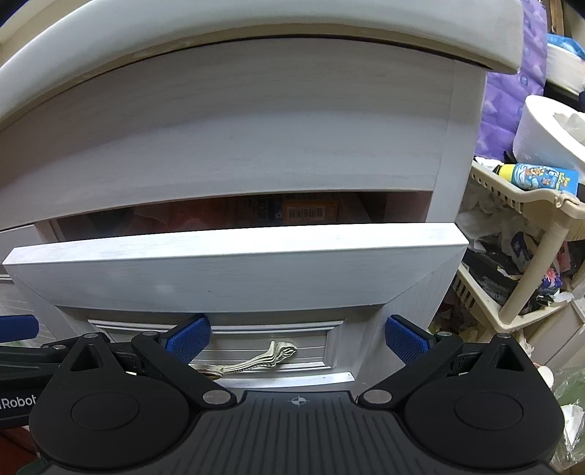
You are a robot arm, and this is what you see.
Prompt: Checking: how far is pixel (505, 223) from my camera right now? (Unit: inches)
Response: 14.3 in.

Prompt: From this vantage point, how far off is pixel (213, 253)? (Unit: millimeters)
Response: 85 mm.

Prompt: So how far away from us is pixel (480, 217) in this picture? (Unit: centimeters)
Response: 40.2 cm.

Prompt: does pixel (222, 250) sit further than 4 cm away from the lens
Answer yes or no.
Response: Yes.

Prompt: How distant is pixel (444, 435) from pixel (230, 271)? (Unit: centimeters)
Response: 7.9 cm.

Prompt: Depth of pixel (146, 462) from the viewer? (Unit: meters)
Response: 0.031 m.

